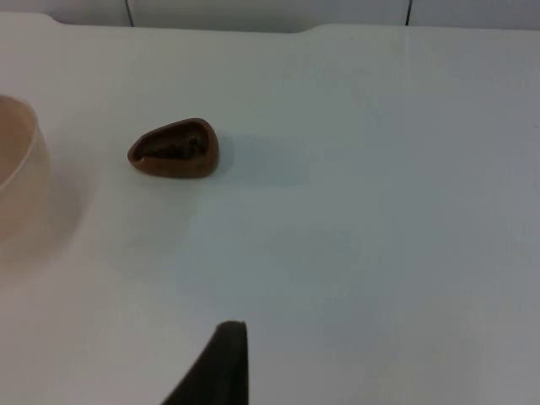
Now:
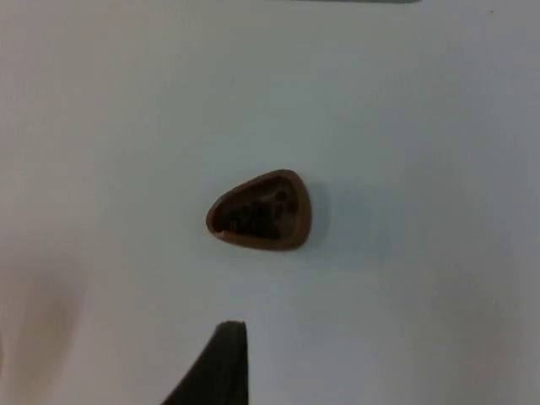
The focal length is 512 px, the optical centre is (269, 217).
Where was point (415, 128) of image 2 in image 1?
[301, 104]
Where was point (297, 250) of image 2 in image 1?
[205, 178]
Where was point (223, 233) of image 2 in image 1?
[143, 159]
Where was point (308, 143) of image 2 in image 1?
[217, 112]
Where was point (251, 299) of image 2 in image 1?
[164, 211]
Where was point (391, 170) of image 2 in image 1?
[283, 128]
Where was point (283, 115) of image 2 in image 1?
[196, 95]
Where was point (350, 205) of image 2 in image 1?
[251, 149]
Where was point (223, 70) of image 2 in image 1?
[147, 68]
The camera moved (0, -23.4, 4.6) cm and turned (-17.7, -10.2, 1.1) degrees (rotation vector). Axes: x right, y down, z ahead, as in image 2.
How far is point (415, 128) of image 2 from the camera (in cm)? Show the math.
In image 1: (301, 104)
Lens distortion: small
With the camera's turn undone = (301, 104) rotated by (17.7, 10.2, -1.1) degrees = (402, -89)
Parallax in y = -89 - 128 = -217 px
Pixels from centre = -89 - 217 = -306 px
Depth = (focal length * move down - pixels from centre * move ahead) / parallax = (512 * (-23.4) - (-306) * 4.6) / (-217) = (-11980.8 - (-1407.6)) / (-217) = -10573.2 / (-217) = 48.7 cm
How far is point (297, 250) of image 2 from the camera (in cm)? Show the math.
In image 1: (205, 178)
Lens distortion: small
With the camera's turn undone = (205, 178) rotated by (17.7, 10.2, -1.1) degrees = (294, 10)
Parallax in y = 10 - 250 = -240 px
Pixels from centre = 10 - 217 = -207 px
Depth = (focal length * move down - pixels from centre * move ahead) / parallax = (512 * (-23.4) - (-207) * 4.6) / (-240) = (-11980.8 - (-952.2)) / (-240) = -11028.6 / (-240) = 46.0 cm
